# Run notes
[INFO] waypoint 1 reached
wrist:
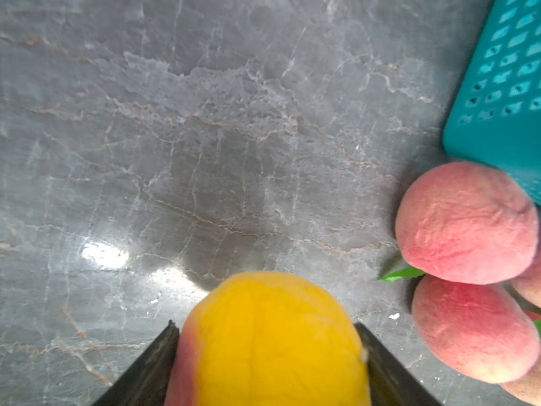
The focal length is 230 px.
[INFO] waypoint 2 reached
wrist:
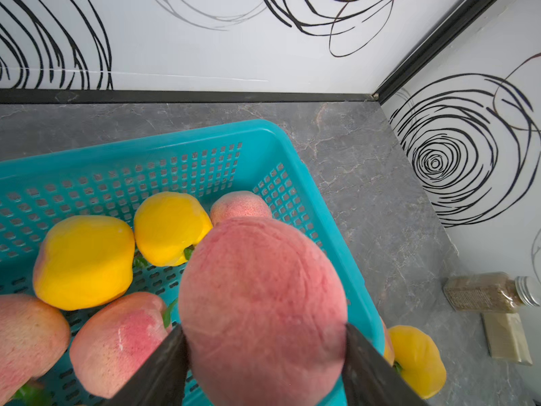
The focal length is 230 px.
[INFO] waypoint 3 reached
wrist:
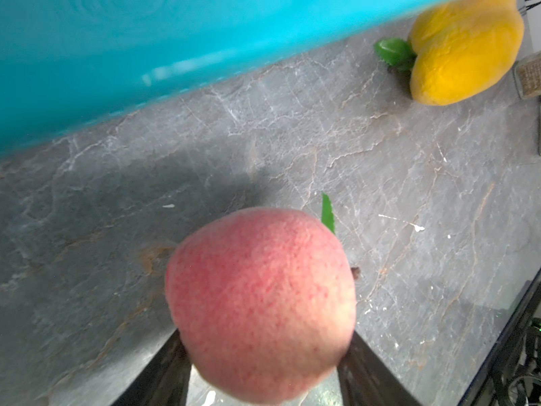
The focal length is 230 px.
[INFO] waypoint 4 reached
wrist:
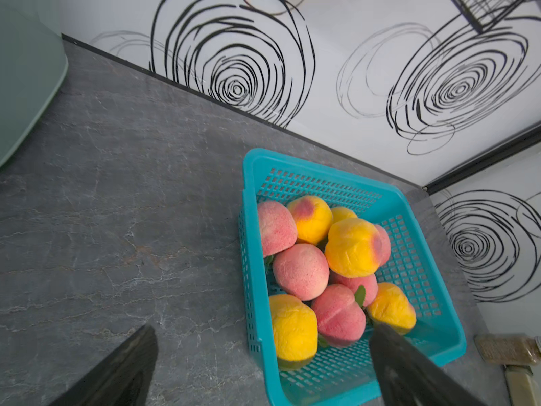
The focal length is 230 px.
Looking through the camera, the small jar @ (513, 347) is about fifty centimetres away.
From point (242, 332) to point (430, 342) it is twenty-nine centimetres.
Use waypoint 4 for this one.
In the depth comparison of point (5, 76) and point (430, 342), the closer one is point (5, 76).
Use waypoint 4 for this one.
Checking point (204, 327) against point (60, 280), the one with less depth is point (60, 280).
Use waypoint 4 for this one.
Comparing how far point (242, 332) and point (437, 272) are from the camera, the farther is point (437, 272).
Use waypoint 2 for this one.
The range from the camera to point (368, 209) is forty-three centimetres.
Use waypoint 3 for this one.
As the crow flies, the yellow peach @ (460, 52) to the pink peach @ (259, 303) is twenty-one centimetres.
